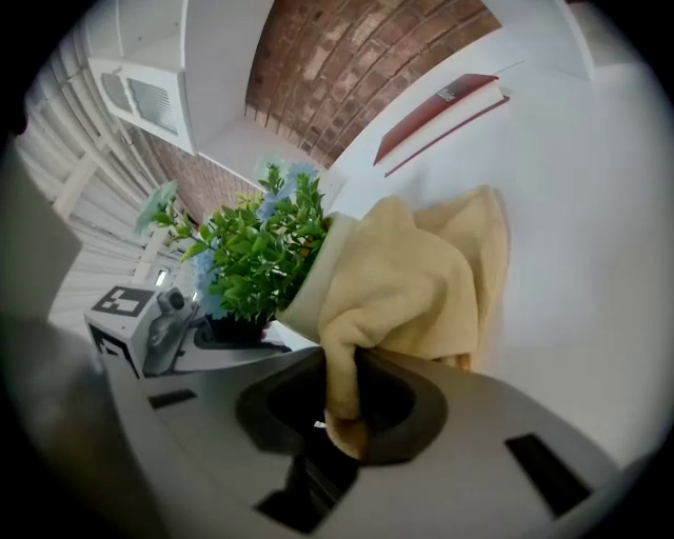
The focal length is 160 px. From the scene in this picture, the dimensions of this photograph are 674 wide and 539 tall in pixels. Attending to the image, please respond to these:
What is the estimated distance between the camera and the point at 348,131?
47.0cm

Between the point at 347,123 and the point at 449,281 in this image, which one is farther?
the point at 347,123

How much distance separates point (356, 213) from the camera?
1.075 feet

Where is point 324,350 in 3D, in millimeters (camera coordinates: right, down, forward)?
(-11, 53, 95)

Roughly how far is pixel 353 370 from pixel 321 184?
2.060 feet

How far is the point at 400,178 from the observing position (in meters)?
0.24

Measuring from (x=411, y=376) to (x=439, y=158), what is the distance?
25.7cm

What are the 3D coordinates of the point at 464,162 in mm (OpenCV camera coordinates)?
(143, -123, 137)

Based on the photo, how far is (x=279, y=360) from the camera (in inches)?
2.92

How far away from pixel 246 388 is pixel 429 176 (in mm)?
267

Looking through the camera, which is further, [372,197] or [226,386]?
[372,197]

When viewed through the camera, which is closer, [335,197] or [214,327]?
[214,327]

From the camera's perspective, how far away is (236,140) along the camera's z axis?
40.8cm

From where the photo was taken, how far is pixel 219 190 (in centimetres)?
113.7

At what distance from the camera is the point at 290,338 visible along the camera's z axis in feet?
0.96

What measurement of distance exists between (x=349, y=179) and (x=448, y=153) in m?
0.44

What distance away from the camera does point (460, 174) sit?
138 millimetres
